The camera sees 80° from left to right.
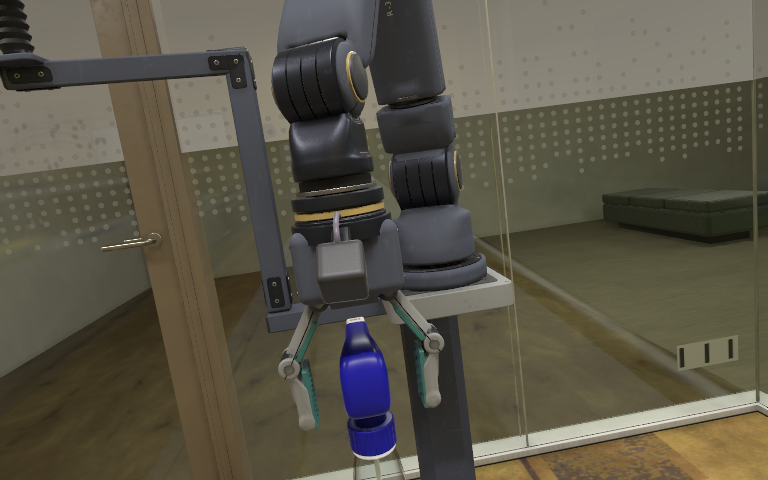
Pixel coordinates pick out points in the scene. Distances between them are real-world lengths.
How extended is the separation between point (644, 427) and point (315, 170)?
199.3 cm

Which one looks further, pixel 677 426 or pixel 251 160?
pixel 677 426

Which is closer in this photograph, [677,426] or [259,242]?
[259,242]

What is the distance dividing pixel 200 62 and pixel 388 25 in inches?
9.82

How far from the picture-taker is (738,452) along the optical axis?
1626 mm

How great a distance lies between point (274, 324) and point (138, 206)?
3.552ft

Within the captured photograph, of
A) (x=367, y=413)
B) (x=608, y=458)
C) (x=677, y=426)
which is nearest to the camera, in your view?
(x=367, y=413)

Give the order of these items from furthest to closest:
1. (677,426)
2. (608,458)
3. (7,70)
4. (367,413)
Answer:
(677,426) → (608,458) → (7,70) → (367,413)

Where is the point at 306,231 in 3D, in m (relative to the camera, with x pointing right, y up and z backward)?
(-0.049, 0.005, -0.293)

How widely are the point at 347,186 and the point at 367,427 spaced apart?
0.174 m

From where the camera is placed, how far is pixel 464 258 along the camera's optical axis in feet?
1.906

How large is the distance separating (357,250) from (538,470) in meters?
1.763

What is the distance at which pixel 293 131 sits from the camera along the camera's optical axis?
0.300m

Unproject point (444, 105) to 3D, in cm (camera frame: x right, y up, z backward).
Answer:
(7.1, 15.7, -53.7)

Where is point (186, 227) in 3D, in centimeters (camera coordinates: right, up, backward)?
(-64.1, 4.1, -149.5)

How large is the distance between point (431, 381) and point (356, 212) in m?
0.135

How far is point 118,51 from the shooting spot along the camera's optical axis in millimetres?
1417

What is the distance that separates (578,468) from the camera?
65.15 inches

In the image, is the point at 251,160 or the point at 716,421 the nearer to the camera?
the point at 251,160

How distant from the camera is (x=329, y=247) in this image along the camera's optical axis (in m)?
0.229

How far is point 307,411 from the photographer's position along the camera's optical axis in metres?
0.324

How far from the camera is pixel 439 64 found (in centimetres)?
53.4

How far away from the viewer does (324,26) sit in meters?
0.303
